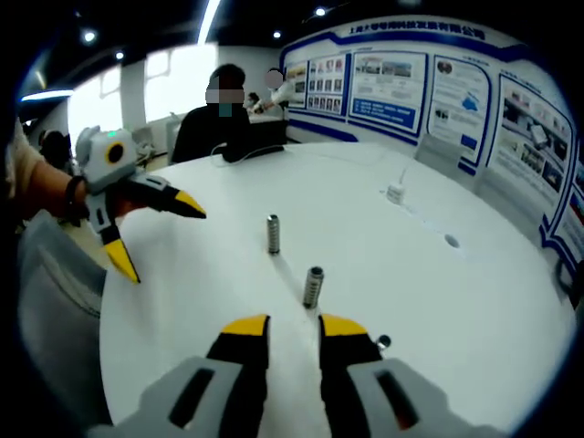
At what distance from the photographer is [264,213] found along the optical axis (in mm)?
333

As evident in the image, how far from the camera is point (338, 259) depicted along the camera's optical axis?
0.252m

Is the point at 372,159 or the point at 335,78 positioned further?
the point at 335,78

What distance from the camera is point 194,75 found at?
274.8 cm

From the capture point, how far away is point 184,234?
0.898ft

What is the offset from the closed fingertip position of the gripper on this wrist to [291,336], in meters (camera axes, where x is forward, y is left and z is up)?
(0.039, 0.007, -0.045)

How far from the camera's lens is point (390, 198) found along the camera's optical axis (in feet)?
1.292

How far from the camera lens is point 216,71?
63.8cm

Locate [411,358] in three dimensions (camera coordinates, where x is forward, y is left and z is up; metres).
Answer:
(0.135, -0.120, -0.137)

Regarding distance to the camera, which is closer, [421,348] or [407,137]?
[421,348]

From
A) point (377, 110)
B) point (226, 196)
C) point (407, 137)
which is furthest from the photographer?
point (377, 110)

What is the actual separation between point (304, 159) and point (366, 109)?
7.333ft

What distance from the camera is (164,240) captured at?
0.849 ft

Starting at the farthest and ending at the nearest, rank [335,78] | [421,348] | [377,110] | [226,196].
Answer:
[335,78]
[377,110]
[226,196]
[421,348]

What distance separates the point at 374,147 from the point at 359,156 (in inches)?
11.84

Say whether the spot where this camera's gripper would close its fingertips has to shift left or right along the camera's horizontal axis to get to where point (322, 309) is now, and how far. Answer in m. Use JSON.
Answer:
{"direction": "right", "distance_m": 0.026}

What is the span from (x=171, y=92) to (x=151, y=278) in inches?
181.25

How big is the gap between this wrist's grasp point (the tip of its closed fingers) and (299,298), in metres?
0.078

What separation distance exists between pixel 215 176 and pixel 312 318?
1.414 feet

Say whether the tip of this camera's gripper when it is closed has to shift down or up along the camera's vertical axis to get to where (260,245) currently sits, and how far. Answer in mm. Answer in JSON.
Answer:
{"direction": "up", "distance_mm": 34}

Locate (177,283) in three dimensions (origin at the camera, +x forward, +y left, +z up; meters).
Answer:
(0.200, 0.147, -0.072)

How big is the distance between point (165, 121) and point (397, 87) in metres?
4.357

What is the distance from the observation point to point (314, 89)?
2.816 m

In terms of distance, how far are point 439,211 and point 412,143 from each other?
1894mm

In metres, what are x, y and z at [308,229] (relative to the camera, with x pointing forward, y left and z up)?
(0.302, -0.022, -0.006)

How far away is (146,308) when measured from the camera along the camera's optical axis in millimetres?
161

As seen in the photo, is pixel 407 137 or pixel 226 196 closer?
pixel 226 196
